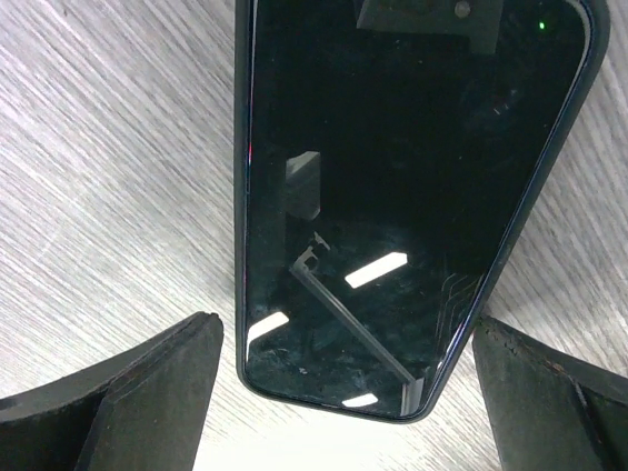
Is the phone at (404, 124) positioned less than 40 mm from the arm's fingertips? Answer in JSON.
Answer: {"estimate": false}
